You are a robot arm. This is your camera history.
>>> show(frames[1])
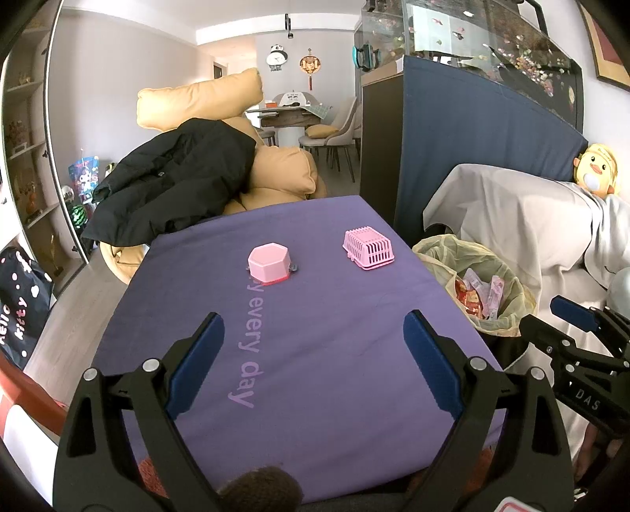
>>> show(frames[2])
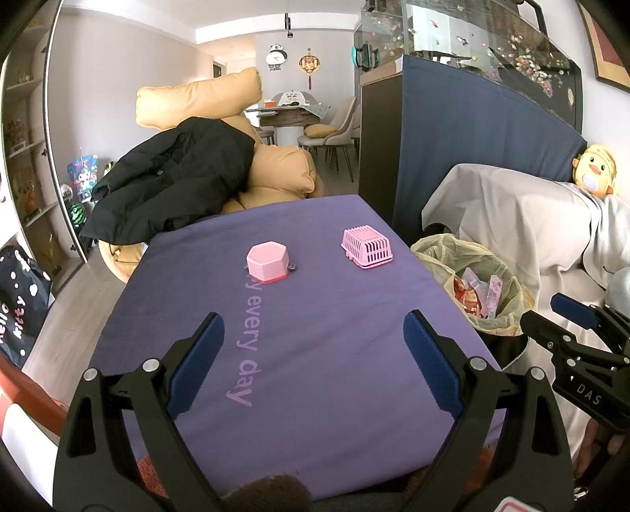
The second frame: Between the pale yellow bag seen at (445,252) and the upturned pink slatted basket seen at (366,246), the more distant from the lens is the pale yellow bag.
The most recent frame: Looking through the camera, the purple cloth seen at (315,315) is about 29.6 cm away.
